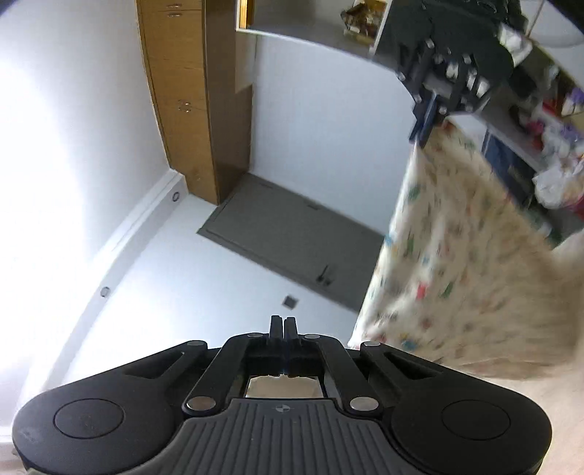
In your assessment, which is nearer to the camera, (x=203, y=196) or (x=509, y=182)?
(x=509, y=182)

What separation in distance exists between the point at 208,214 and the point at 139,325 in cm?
116.7

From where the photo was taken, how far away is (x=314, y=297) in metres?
2.221

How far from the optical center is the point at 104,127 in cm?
139.1

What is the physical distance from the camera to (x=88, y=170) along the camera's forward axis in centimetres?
146.3

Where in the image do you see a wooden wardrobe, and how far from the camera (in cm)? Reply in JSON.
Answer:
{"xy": [190, 102], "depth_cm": 154.8}

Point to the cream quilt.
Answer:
(529, 329)

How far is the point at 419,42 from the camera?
17.8 centimetres

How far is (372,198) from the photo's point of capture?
2.308 meters

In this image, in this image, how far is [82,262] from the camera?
5.761 feet

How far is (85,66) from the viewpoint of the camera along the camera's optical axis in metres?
0.952

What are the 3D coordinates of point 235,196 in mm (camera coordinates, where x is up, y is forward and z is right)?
(615, 2587, -469)

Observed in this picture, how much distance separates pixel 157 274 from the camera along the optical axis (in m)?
2.168

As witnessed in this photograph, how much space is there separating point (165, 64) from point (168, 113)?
1.472 ft

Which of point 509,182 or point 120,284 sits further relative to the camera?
point 120,284

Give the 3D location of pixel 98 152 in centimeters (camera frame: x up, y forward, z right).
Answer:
(73.7, 146.5, -126.8)

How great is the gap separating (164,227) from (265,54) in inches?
67.59

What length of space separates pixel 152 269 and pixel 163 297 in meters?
0.289

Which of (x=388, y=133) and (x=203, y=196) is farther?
(x=203, y=196)

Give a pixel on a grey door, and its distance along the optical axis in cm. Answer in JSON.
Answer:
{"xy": [292, 234], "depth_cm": 246.0}
